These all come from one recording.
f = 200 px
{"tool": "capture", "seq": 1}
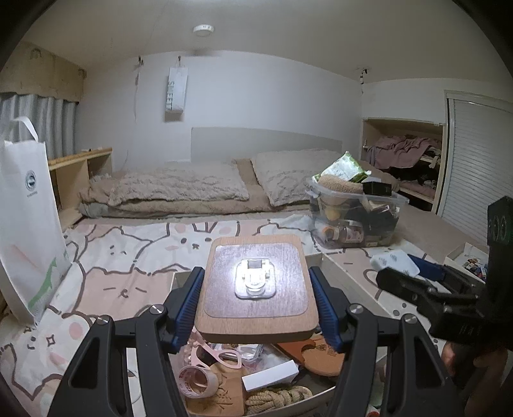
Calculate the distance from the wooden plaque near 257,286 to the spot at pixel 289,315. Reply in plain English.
About 2.3 cm apart.

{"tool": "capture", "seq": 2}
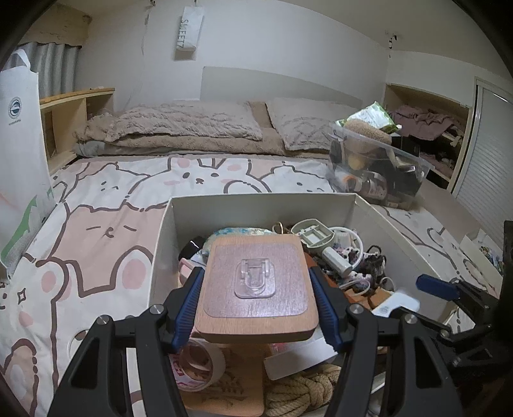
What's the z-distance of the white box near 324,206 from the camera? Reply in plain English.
Close to 31.1 cm.

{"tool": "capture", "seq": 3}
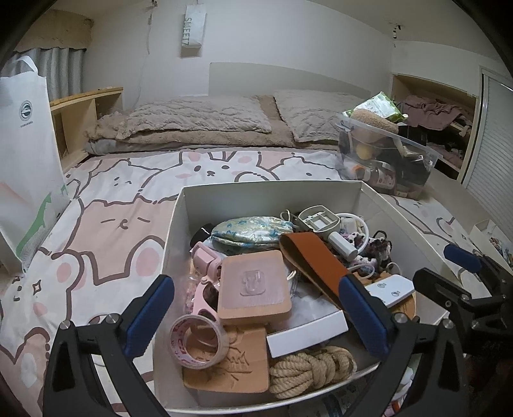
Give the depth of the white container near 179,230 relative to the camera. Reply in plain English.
It's roughly 22.2 cm from the lens.

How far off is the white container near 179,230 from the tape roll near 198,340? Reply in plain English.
The distance is about 12.9 cm.

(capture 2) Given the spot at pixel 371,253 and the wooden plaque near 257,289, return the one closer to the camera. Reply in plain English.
The wooden plaque near 257,289.

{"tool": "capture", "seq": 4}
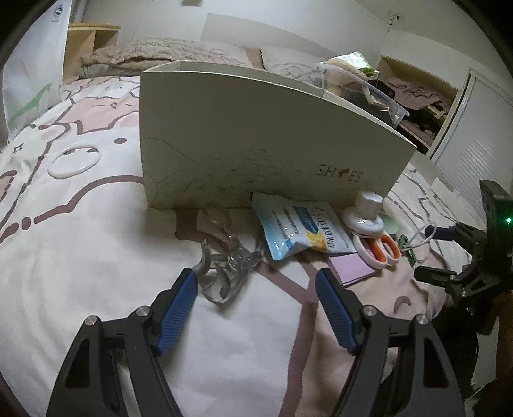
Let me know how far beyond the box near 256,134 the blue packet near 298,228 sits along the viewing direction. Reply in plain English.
Something like 2.1 cm.

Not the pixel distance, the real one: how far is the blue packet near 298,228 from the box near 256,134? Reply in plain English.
My estimate is 7.9 cm.

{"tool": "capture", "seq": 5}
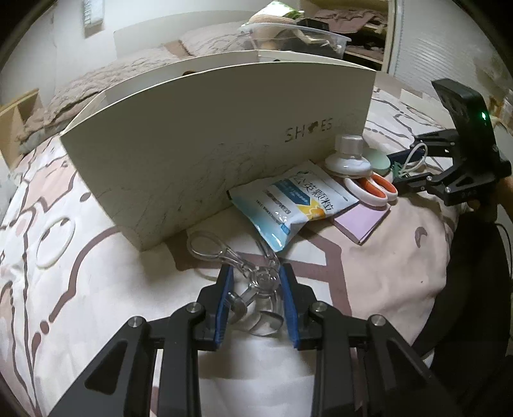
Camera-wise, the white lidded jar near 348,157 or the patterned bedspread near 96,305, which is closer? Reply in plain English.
The patterned bedspread.

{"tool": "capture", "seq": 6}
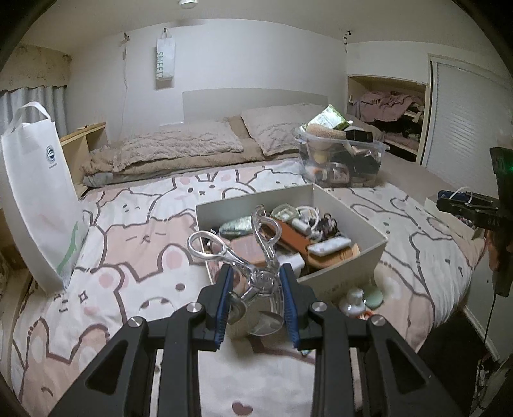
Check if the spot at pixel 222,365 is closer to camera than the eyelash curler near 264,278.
no

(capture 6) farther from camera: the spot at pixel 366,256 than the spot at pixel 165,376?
yes

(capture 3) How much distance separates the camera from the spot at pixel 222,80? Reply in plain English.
Looks like 93.9 cm.

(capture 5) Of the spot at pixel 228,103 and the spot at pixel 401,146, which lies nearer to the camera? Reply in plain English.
the spot at pixel 228,103

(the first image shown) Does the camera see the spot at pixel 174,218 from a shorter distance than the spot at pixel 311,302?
no

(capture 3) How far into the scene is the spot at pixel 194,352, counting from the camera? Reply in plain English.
The spot at pixel 194,352 sits about 13.4 cm away.

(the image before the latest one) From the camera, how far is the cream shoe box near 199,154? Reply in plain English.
Around 12.1 cm.

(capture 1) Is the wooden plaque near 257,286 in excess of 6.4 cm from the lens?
yes

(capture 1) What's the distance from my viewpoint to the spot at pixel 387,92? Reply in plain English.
About 103.5 cm from the camera.

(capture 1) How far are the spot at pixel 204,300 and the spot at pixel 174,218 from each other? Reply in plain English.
roughly 77.7 cm

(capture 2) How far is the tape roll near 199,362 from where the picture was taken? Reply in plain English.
I'd estimate 12.3 cm.

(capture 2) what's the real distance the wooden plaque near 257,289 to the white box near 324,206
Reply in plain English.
It's about 24.9 cm.

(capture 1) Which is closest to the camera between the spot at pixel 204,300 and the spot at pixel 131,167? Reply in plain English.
The spot at pixel 204,300 is the nearer one.

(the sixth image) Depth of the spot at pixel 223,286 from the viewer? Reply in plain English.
Roughly 9.5 cm.

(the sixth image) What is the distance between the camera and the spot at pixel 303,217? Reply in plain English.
The camera is 45.3 cm from the spot at pixel 303,217.

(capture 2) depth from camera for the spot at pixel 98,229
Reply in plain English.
Around 31.0 cm.

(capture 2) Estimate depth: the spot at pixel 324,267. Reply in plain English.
Its depth is about 23.2 cm.

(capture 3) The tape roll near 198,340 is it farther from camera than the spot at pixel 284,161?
no

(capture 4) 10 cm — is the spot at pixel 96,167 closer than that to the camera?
no

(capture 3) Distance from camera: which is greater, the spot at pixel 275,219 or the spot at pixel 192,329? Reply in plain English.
It's the spot at pixel 275,219.

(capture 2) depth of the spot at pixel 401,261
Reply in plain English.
About 22.0 cm.

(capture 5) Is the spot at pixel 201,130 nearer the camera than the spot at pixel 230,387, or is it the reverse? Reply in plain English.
The spot at pixel 230,387, by the look of it.

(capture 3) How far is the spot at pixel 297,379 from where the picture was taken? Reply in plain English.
The spot at pixel 297,379 sits about 10.7 cm away.

